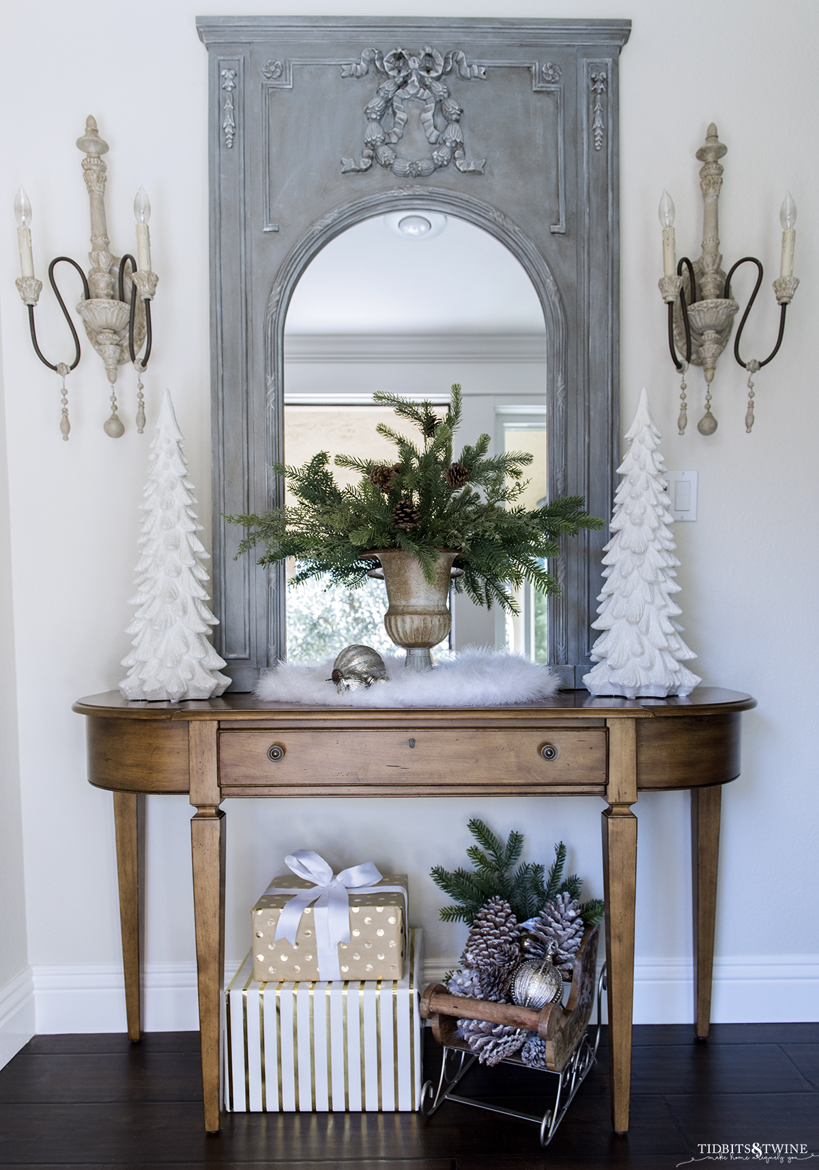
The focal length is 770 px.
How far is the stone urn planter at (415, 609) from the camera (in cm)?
176.1
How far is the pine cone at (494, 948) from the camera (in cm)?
170.5
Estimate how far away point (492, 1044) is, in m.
1.61
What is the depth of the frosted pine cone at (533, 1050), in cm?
159.8
